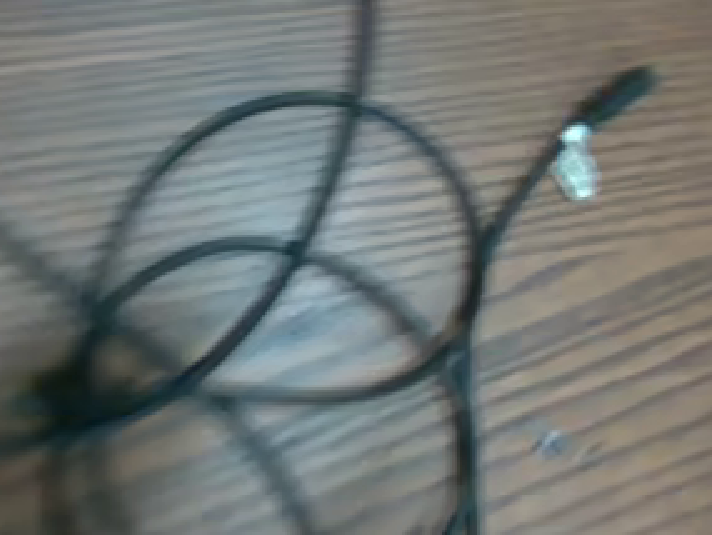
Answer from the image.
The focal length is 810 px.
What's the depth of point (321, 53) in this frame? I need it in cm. 22.9 cm.
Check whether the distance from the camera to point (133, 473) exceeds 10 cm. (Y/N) Y.
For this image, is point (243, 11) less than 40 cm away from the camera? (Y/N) Y.
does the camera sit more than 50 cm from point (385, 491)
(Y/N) N.
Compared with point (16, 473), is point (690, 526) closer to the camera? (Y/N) N.
